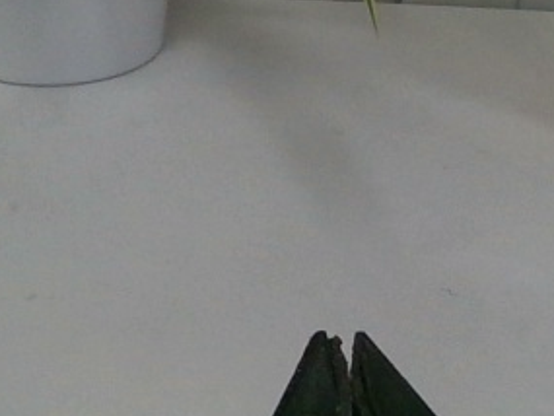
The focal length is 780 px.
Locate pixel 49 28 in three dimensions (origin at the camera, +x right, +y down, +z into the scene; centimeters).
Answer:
(-13.5, -10.6, 45.7)

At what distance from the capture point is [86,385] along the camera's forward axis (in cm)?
28.4

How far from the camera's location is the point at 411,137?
1.513ft

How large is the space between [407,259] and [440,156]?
0.336ft

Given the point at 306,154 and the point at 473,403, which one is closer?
the point at 473,403

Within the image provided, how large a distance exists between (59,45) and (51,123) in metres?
0.051

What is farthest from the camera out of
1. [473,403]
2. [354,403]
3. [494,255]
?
[494,255]

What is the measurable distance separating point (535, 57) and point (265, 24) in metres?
0.200

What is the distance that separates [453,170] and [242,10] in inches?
10.11

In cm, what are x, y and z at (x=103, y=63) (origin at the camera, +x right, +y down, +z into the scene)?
(-11.0, -9.1, 48.9)

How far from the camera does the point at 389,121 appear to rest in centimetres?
47.6

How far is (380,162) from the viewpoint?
43.6cm

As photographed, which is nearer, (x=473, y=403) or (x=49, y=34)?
(x=473, y=403)

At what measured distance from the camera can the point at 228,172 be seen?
1.367ft

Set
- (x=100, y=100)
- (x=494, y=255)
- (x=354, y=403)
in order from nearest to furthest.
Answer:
1. (x=354, y=403)
2. (x=494, y=255)
3. (x=100, y=100)

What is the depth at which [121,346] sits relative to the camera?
30.3 centimetres

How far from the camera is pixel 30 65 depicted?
47.4 cm

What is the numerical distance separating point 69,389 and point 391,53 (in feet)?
1.193

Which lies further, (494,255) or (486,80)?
(486,80)

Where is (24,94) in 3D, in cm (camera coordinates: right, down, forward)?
(-15.8, -7.1, 48.0)

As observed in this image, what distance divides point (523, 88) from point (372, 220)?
0.654 ft

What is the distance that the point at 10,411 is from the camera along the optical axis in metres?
0.273

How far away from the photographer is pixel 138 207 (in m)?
0.386
